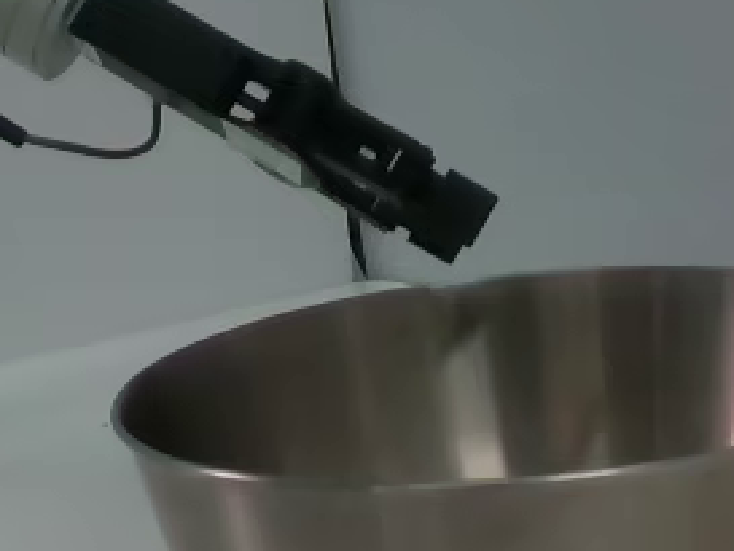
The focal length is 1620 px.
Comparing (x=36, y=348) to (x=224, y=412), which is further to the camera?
(x=36, y=348)

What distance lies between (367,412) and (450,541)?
165 mm

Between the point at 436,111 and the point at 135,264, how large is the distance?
190 mm

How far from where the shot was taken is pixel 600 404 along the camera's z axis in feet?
1.687

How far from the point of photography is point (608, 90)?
2.607ft

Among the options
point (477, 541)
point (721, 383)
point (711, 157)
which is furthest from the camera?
point (711, 157)

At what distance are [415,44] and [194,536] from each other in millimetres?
554

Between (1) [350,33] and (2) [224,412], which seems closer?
(2) [224,412]

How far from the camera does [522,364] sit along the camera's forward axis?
525 mm

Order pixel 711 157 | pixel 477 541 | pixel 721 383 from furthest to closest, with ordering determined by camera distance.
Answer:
1. pixel 711 157
2. pixel 721 383
3. pixel 477 541

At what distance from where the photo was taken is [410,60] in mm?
917

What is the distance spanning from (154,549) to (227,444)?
11.2 cm

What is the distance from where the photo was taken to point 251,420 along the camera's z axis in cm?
50.2

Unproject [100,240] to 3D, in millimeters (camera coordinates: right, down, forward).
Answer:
(-149, -19, 901)

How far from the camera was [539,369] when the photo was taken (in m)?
0.524

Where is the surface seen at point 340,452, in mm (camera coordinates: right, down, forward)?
(-9, 56, 516)

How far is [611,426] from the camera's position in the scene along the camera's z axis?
1.679 ft

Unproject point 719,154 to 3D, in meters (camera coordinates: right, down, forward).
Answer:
(0.158, -0.055, 0.748)

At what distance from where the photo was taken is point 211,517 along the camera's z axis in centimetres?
38.7

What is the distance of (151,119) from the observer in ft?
2.985

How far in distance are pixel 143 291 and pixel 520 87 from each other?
0.798ft

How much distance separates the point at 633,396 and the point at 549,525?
0.526 feet

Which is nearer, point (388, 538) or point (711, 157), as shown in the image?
point (388, 538)
